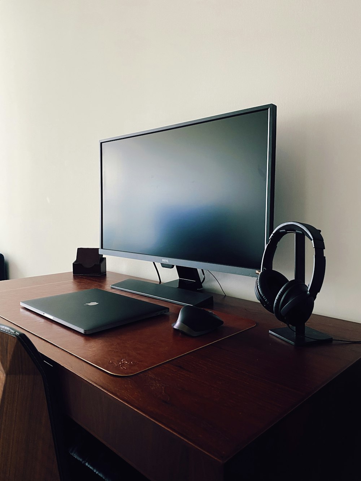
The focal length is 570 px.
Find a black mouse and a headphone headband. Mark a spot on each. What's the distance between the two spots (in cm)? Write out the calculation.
Black mouse: pixel (196, 321), depth ≈ 123.0 cm
Headphone headband: pixel (314, 242), depth ≈ 113.2 cm
Gap in the image plane ≈ 28.8 cm
Depth gap = 123.0 - 113.2 = 9.8 cm
Straight-line distance = √(gap in the image plane² + depth gap²) = √(28.8² + 9.8²) = 30.4 cm
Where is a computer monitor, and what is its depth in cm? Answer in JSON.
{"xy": [191, 195], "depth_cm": 150.4}
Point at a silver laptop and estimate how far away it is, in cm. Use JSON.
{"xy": [92, 309], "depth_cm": 137.9}
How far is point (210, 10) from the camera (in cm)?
164.9
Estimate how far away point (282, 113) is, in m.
1.466
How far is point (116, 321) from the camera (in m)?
1.287
